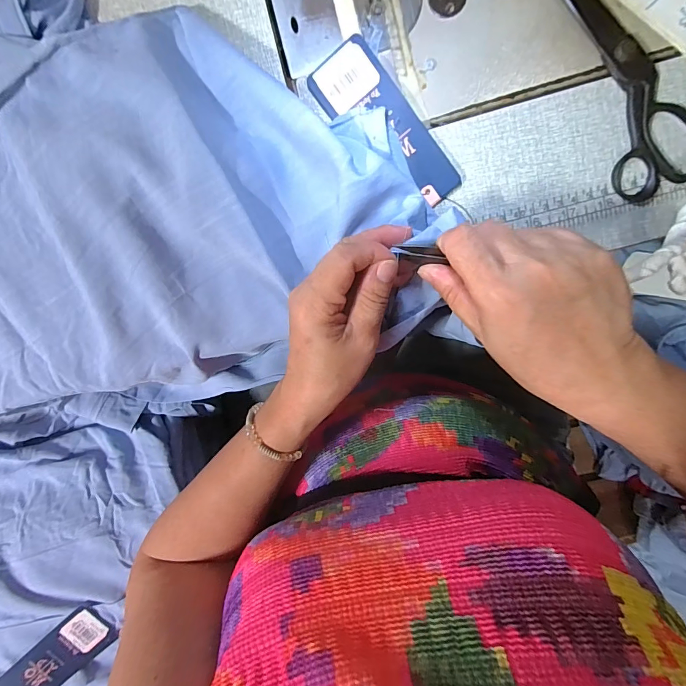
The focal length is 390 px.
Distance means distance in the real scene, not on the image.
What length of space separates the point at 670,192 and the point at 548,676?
0.31 m

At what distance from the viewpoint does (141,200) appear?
263mm

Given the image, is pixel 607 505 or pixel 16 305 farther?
pixel 607 505

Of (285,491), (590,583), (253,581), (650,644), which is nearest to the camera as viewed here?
(650,644)

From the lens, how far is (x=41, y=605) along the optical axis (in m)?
0.36

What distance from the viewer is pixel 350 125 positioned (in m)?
0.26

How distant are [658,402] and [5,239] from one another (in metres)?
0.44

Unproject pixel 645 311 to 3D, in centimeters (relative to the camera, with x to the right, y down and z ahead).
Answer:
(35.0, -3.5, 47.0)

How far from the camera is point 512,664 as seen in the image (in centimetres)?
17.4

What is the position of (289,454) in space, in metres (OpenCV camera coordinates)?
(-0.040, 0.083, 0.280)

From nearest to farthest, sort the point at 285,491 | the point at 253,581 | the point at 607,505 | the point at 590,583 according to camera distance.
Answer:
the point at 590,583
the point at 253,581
the point at 285,491
the point at 607,505

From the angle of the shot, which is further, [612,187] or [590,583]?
[612,187]

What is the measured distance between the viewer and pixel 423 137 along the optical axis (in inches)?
10.82

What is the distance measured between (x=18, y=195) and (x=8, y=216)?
19mm

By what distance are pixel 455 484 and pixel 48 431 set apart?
0.42 metres

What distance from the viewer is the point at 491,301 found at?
0.20 meters

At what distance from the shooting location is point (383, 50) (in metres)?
0.27

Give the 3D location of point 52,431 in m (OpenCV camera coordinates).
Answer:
(-0.316, 0.097, 0.403)

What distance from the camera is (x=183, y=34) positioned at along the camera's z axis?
25.4 centimetres

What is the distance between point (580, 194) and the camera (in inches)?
11.15

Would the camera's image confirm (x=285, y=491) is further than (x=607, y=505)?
No

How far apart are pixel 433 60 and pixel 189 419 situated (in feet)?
1.32

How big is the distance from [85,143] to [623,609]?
404mm
